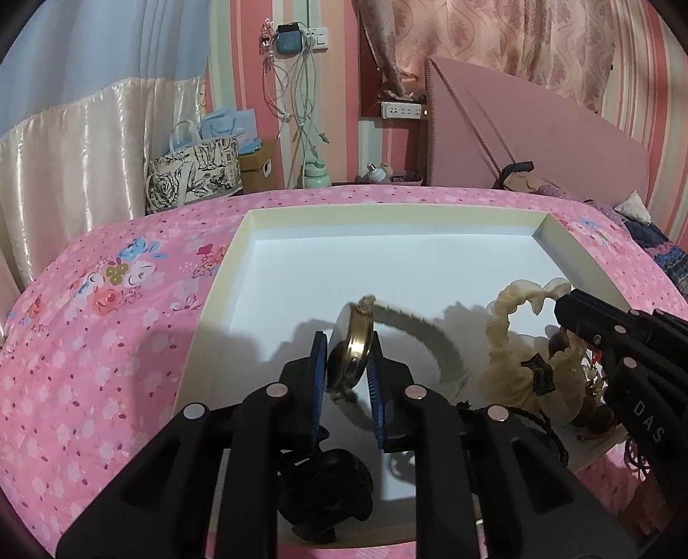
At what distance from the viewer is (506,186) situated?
2.736ft

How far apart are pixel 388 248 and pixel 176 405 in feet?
0.67

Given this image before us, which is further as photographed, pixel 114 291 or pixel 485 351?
pixel 114 291

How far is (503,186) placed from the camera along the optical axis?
84.1cm

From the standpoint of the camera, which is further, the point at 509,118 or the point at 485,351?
the point at 509,118

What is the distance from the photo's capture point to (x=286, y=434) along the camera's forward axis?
0.07 m

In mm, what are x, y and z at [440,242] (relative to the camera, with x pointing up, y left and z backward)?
(35, -93, -248)

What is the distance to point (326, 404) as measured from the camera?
13.6 centimetres

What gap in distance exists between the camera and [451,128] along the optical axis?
2.546 ft

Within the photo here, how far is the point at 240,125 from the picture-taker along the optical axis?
0.77m

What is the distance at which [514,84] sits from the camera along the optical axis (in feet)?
2.30

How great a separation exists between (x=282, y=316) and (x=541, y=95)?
131.2 centimetres

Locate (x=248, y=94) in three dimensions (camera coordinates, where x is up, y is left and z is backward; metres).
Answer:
(0.647, 0.338, -0.747)

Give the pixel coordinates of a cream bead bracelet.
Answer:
(503, 332)

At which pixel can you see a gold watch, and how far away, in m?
(352,349), 0.107 m

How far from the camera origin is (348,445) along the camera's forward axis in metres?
0.12

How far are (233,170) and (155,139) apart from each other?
0.24 meters

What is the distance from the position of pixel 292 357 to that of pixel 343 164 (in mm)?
933

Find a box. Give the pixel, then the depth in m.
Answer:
(255,171), 0.704 m

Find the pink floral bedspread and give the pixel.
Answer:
[95,345]

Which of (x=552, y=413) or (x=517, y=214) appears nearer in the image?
(x=552, y=413)
